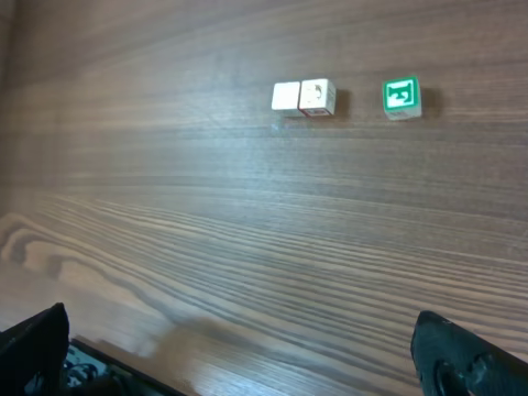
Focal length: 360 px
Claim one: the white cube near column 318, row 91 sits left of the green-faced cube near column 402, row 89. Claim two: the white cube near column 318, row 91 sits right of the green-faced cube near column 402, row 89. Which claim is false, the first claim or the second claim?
The second claim
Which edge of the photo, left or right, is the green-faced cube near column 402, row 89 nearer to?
Right
